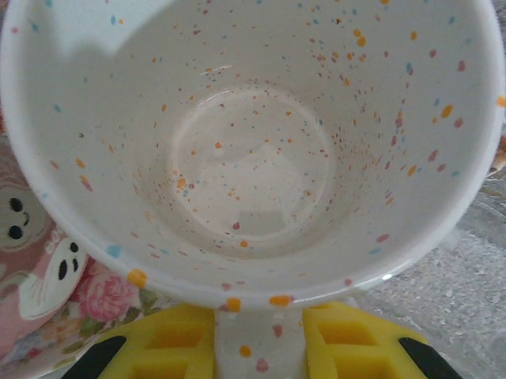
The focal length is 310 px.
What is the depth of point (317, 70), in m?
0.12
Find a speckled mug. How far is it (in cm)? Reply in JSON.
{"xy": [253, 158], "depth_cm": 13.8}
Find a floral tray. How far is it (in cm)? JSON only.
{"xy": [103, 296], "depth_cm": 13.9}
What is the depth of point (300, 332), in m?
0.06
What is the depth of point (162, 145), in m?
0.13
